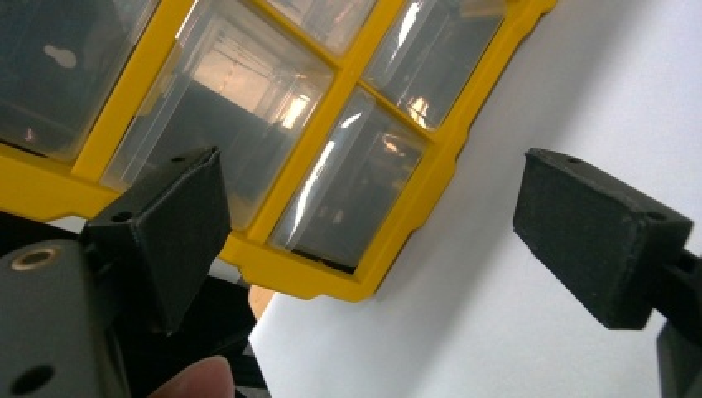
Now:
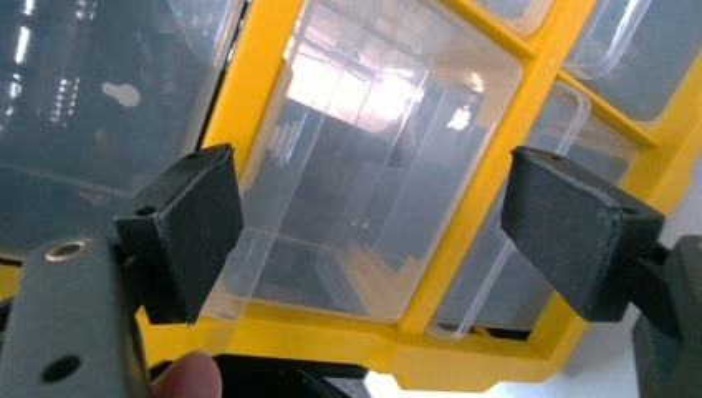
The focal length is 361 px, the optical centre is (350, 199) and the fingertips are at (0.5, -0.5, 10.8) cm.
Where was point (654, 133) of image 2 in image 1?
[434, 135]
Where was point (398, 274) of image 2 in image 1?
[251, 204]
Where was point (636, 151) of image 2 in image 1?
[425, 146]
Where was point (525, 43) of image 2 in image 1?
[334, 59]
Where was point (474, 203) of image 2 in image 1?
[298, 159]
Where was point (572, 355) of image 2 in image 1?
[379, 285]
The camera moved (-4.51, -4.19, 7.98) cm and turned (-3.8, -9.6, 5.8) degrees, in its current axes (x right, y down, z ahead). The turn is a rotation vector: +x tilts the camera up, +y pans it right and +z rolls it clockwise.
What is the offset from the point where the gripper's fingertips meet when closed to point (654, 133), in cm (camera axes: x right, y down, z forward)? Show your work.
Same point in image 1: (434, 135)
Lens distortion: small
With the camera's turn undone = (434, 135) rotated by (3.8, 9.6, -5.8) degrees = (494, 94)
Parallax in x = 494 - 654 = -160 px
Pixels from centre = 494 - 350 = 144 px
Depth = (focal length × move right - pixels from centre × move ahead) / parallax = (361 × (-4.51) - 144 × 7.98) / (-160) = (-1628.11 - 1149.12) / (-160) = -2777.23 / (-160) = 17.4 cm
Right of the camera ≈ 14.9 cm
Down from the camera ≈ -3.2 cm
From the fingertips = (right, down, depth) - fingertips = (14.9, -3.2, 17.4) - (0.5, -0.5, 10.8) = (14.4, -2.7, 6.6) cm
Would the fingertips close on that exact spot? no
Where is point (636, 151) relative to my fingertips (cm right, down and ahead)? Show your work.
Same point in image 1: (425, 146)
Lens distortion: small
With the camera's turn undone = (425, 146) rotated by (3.8, 9.6, -5.8) degrees = (485, 107)
Parallax in x = 485 - 636 = -151 px
Pixels from centre = 485 - 350 = 135 px
Depth = (focal length × move right - pixels from centre × move ahead) / parallax = (361 × (-4.51) - 135 × 7.98) / (-151) = (-1628.11 - 1077.3) / (-151) = -2705.41 / (-151) = 17.9 cm
Right of the camera ≈ 14.4 cm
Down from the camera ≈ -2.4 cm
From the fingertips = (right, down, depth) - fingertips = (14.4, -2.4, 17.9) - (0.5, -0.5, 10.8) = (13.9, -1.9, 7.1) cm
Would the fingertips close on that exact spot? no
